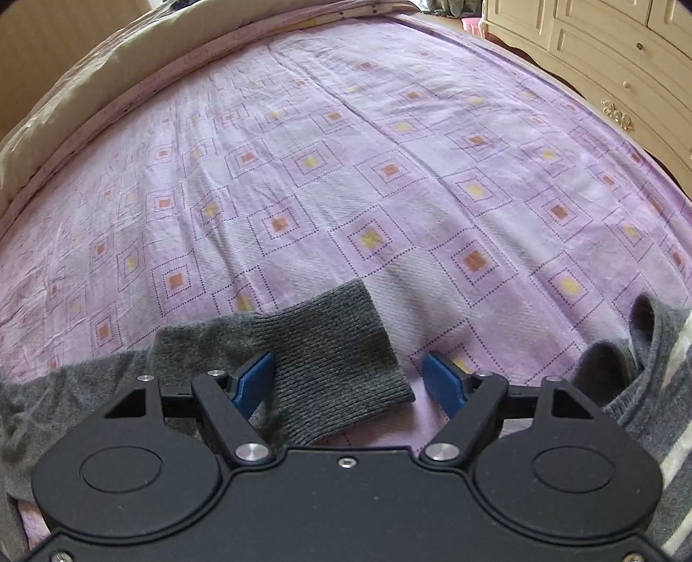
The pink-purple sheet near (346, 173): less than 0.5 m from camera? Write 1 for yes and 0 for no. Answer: 1
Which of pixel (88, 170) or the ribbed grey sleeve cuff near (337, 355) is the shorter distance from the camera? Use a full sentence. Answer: Checking pixel (88, 170) against the ribbed grey sleeve cuff near (337, 355), the one with less depth is the ribbed grey sleeve cuff near (337, 355).
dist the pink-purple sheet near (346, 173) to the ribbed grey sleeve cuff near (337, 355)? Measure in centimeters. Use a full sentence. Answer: A straight line from the pink-purple sheet near (346, 173) to the ribbed grey sleeve cuff near (337, 355) would be 12.7 cm long.
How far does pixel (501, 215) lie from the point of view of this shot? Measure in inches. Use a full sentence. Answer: The estimated depth of pixel (501, 215) from the camera is 7.0 in.
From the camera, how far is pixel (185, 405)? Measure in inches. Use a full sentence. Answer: The depth of pixel (185, 405) is 3.2 in.
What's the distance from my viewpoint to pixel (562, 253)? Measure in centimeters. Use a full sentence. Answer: Pixel (562, 253) sits 15.8 cm from the camera.
